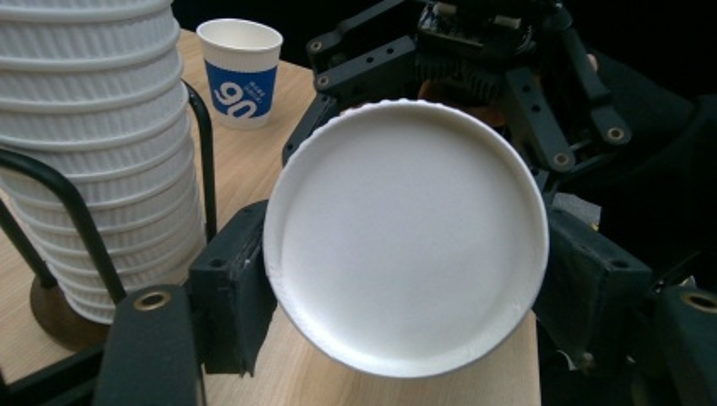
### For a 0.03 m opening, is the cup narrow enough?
no

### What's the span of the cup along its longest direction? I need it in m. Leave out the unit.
0.113

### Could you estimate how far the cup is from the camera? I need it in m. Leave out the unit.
0.392

